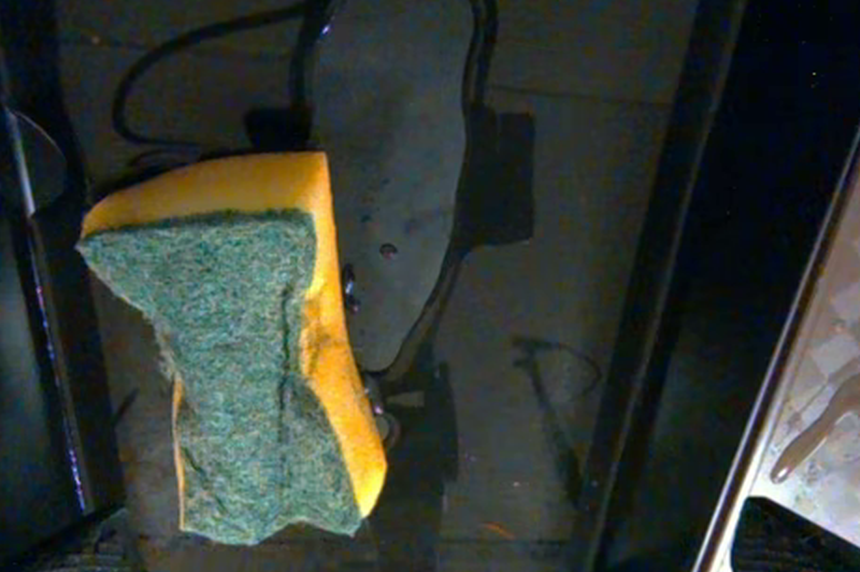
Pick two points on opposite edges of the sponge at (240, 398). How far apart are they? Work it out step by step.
True span ≈ 9.5 cm
Endpoints: (194, 165), (268, 537)
Apparent span = √((268 − 194)² + (537 − 165)²) = 379 px
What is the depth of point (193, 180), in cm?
13.8
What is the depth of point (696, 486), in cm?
16.2
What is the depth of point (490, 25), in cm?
14.0
